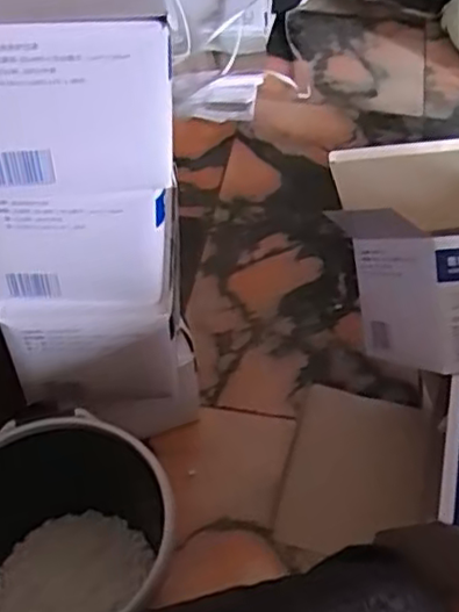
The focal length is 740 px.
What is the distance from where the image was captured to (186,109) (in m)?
1.467

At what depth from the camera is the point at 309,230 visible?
4.476 feet

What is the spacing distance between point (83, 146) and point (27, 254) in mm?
160

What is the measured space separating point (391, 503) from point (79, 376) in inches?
17.70

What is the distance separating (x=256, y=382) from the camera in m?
1.157

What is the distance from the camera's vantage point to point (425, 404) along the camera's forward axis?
1.135 meters

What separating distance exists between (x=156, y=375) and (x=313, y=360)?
34.9cm

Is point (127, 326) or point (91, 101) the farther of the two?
point (127, 326)

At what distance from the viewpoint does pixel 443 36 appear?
1.755 m

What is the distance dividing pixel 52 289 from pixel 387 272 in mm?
460

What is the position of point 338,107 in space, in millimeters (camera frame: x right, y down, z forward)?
(242, -440, 1609)

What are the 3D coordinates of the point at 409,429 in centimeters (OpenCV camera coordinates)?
(26.1, 17.8, 107.7)

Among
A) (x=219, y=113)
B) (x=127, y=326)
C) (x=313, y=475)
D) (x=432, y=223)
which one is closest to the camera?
(x=127, y=326)

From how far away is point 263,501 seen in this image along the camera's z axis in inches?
40.87

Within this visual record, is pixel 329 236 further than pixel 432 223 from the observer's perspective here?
Yes

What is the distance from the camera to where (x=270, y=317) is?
1.244 meters

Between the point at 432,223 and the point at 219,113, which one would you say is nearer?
the point at 432,223

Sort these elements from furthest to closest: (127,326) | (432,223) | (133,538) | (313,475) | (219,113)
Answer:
1. (219,113)
2. (432,223)
3. (313,475)
4. (133,538)
5. (127,326)

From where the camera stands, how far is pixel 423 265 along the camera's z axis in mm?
953

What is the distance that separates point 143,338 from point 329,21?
1.242 m

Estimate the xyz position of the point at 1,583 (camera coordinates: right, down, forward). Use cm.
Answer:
(-26.3, 32.0, 90.6)

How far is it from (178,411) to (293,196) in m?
0.528

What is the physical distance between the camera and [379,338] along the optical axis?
106.2 cm
